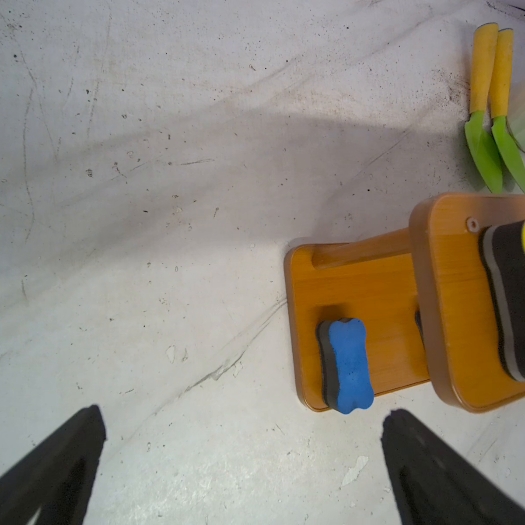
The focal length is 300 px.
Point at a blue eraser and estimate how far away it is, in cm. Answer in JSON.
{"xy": [348, 390], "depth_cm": 24.0}
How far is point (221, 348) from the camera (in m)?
0.240
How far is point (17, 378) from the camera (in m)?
0.193
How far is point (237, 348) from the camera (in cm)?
24.5
